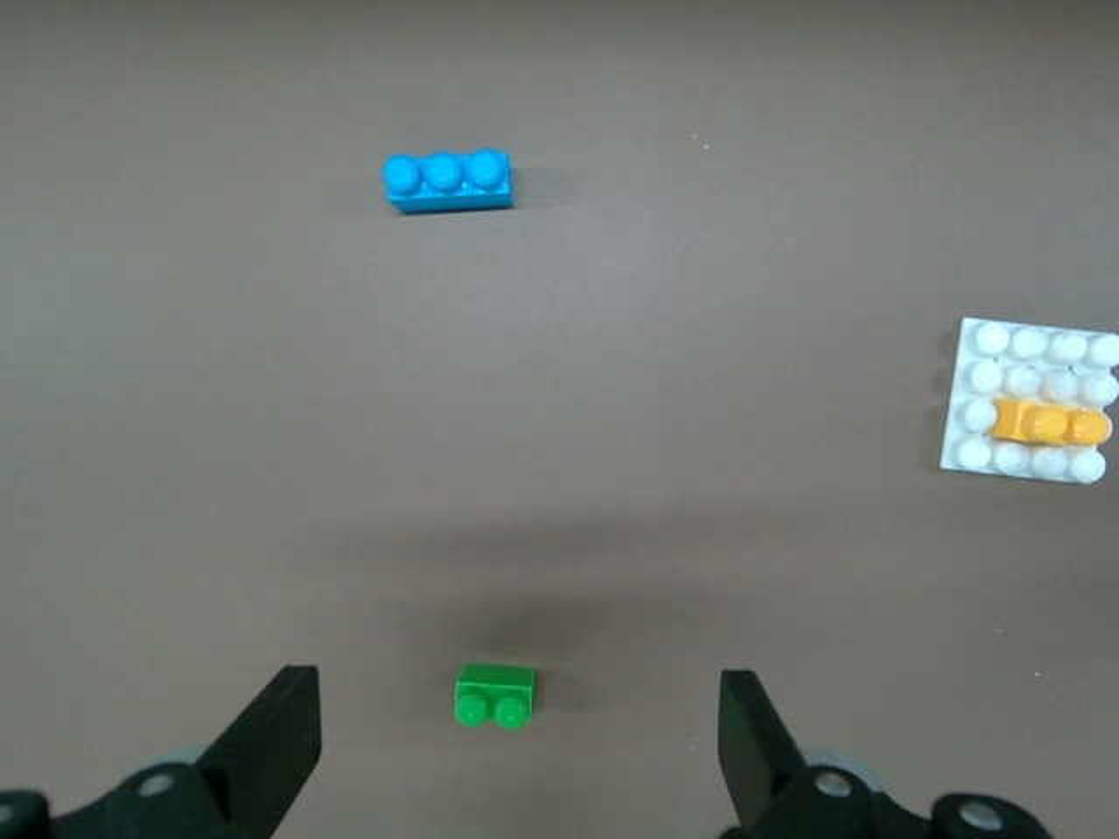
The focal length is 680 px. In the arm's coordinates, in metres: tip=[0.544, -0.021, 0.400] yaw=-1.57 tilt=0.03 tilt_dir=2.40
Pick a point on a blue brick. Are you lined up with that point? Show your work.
Blue brick: at (444, 182)
Going straight down, the gripper lands at: (563, 447)
Offset right in the picture ≈ -0.084 m
Offset up in the picture ≈ 0.208 m
Picture right, in the arm's axes = (cos(yaw), sin(yaw)) = (cos(-1.57), sin(-1.57)) = (0.001, -1.000)
Picture up, in the arm's axes = (-sin(yaw), cos(yaw)) = (1.000, 0.001)
Move = offset right × picture right + offset up × picture up = -0.084 × (0.001, -1.000) + 0.208 × (1.000, 0.001) = (0.208, 0.084) m
Target = tip + move = (0.544, -0.021) + (0.208, 0.084) = (0.752, 0.063) m
Length of the move = √(0.208² + 0.084²) = 0.224 m
Lined up (within 0.02 m)? 0.224 ≥ 0.02, so no
